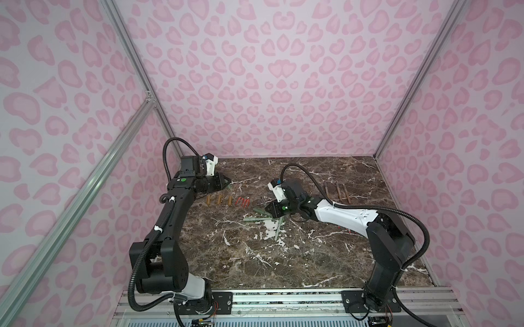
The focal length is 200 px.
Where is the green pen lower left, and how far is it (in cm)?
(246, 218), 96.5 cm
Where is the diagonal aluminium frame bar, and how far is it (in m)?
(65, 218), 0.542 m
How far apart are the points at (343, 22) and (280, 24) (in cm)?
23.8
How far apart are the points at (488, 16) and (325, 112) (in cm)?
59.5
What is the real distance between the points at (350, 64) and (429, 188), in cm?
63.9
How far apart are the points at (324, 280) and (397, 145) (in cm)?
79.0
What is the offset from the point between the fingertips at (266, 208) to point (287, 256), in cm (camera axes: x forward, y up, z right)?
-1.5, -19.9, 8.9
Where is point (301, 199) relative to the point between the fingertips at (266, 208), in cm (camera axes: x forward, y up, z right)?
-17.3, 6.2, 12.2
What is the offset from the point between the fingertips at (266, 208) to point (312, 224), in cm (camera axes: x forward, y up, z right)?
7.5, -8.9, 21.3
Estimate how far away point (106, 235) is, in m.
0.713
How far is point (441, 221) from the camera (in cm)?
82.5
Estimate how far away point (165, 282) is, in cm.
44.0
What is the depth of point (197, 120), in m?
1.076
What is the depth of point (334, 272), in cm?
82.2
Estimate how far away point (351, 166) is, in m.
1.182
